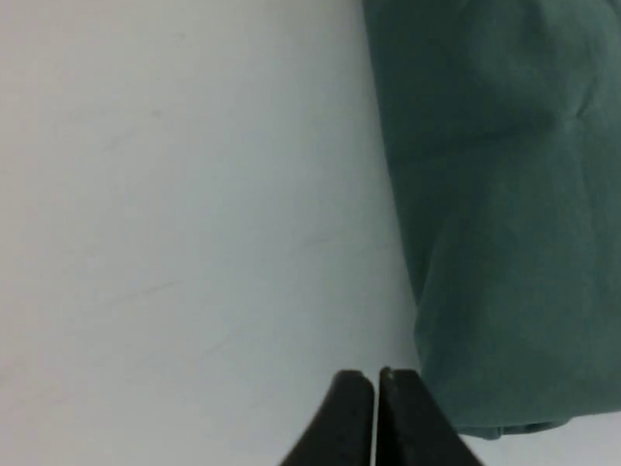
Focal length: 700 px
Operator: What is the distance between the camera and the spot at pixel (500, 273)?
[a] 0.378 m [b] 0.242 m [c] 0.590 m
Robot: [b] 0.242 m
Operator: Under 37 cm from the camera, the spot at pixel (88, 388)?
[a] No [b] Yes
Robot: [b] Yes
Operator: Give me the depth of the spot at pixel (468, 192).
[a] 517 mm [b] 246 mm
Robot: [b] 246 mm
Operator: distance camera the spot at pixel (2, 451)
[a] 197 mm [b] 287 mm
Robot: [b] 287 mm
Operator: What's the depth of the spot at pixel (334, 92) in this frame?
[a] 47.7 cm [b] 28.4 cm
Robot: [b] 28.4 cm
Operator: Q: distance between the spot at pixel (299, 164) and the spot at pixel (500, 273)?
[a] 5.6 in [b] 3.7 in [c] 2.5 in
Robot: [b] 3.7 in
